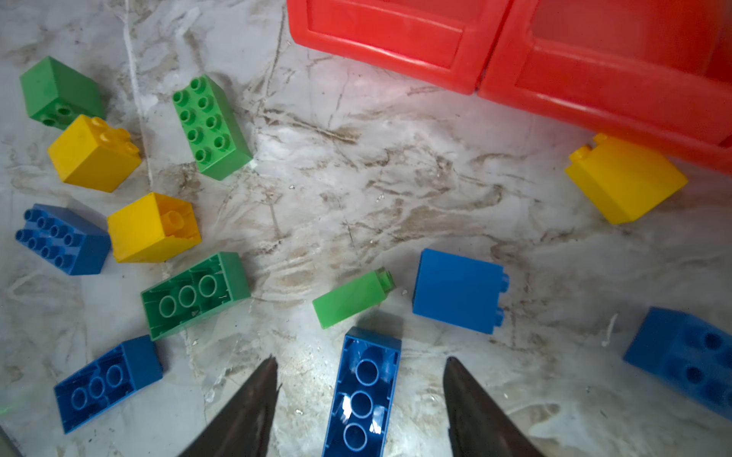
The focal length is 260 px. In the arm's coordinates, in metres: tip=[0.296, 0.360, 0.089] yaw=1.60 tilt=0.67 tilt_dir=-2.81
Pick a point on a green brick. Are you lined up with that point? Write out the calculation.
Green brick: at (202, 291)
Where the gripper would land if lowered straight down: (379, 335)
Gap right in the image ≈ -0.112 m
Gap up in the image ≈ 0.023 m
Image right, in the arm's axes = (cos(yaw), sin(yaw)) = (cos(1.60), sin(1.60)) = (-0.029, 1.000)
Image up, in the arm's axes = (-sin(yaw), cos(yaw)) = (-1.000, -0.029)
Move = gap right × image right + gap up × image up = -0.112 × (-0.029, 1.000) + 0.023 × (-1.000, -0.029) = (-0.020, -0.113) m
New position = tip + move = (0.296, 0.360) + (-0.020, -0.113) = (0.276, 0.247) m
Length of the move = √((-0.020)² + (-0.113)²) = 0.115 m
Lined up (within 0.02 m)? 0.115 ≥ 0.02, so no
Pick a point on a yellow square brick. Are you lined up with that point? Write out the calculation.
Yellow square brick: at (623, 175)
Where the gripper would land if lowered straight down: (379, 335)
Gap right in the image ≈ 0.129 m
Gap up in the image ≈ 0.079 m
Image right, in the arm's axes = (cos(yaw), sin(yaw)) = (cos(1.60), sin(1.60)) = (-0.029, 1.000)
Image up, in the arm's axes = (-sin(yaw), cos(yaw)) = (-1.000, -0.029)
Move = gap right × image right + gap up × image up = 0.129 × (-0.029, 1.000) + 0.079 × (-1.000, -0.029) = (-0.083, 0.127) m
New position = tip + move = (0.296, 0.360) + (-0.083, 0.127) = (0.213, 0.487) m
Length of the move = √((-0.083)² + 0.127²) = 0.152 m
Lined up (within 0.02 m)? 0.152 ≥ 0.02, so no
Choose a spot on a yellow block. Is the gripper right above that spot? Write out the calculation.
Yellow block: at (153, 229)
Where the gripper would land if lowered straight down: (379, 335)
Gap right in the image ≈ -0.142 m
Gap up in the image ≈ 0.060 m
Image right, in the arm's axes = (cos(yaw), sin(yaw)) = (cos(1.60), sin(1.60)) = (-0.029, 1.000)
Image up, in the arm's axes = (-sin(yaw), cos(yaw)) = (-1.000, -0.029)
Move = gap right × image right + gap up × image up = -0.142 × (-0.029, 1.000) + 0.060 × (-1.000, -0.029) = (-0.056, -0.144) m
New position = tip + move = (0.296, 0.360) + (-0.056, -0.144) = (0.240, 0.216) m
Length of the move = √((-0.056)² + (-0.144)²) = 0.155 m
Lined up (within 0.02 m)? 0.155 ≥ 0.02, so no
